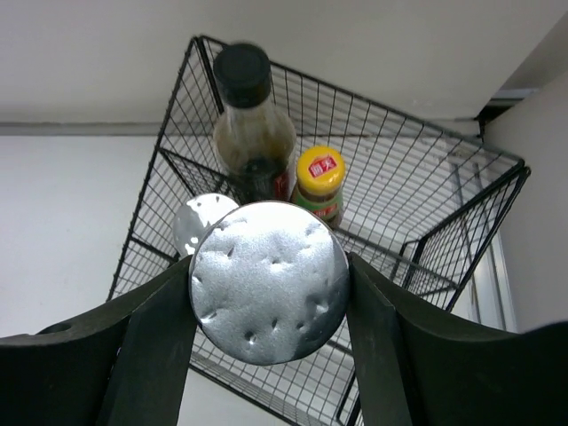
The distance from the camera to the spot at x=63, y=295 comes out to 43.6 cm.
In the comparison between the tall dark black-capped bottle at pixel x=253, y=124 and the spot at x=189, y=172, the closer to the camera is the tall dark black-capped bottle at pixel x=253, y=124.
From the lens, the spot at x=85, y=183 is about 48.5 cm away.
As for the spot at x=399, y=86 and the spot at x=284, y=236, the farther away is the spot at x=399, y=86.
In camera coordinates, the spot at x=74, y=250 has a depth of 45.4 cm.
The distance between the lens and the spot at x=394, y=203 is 46.6 cm.
